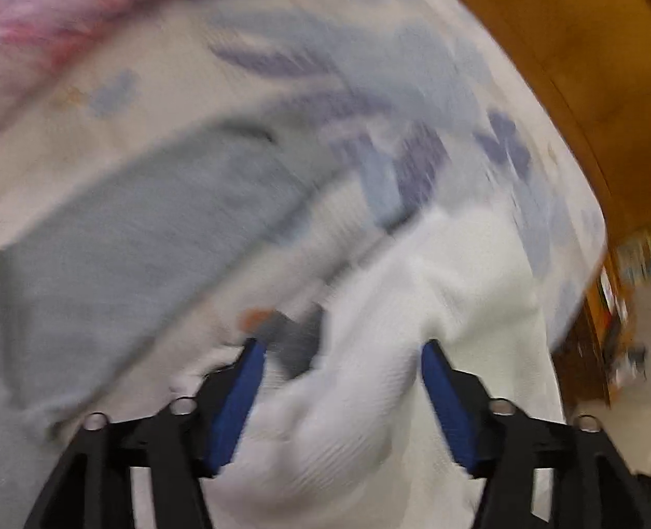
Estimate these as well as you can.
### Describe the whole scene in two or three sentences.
A grey piece of clothing and a white knitted one lie on a pale fabric printed with blue and purple flowers and leaves. Two black gripper jaws with blue pads reach in from the bottom, over the white cloth. Brown wood and some blurry clutter are visible at the right, and a patch of pink fabric is at the top left.

### How much distance separates the camera from the bed at (x=145, y=101)?
291 mm.

### Quick one: depth of point (x=215, y=287)?
284 mm.

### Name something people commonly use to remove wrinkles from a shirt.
People commonly use a clothes iron to remove wrinkles from a shirt.

### Work out how far point (x=167, y=30) is from the camera's viewpoint.
309 mm.

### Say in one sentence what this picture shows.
A black gripper with blue pads on its jaws is held over white and grey clothing lying on a flower-patterned fabric.

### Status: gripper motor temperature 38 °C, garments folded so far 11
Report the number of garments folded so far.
11 garments

### How far does the camera sit from the grey garment at (x=135, y=252)?
262 mm.

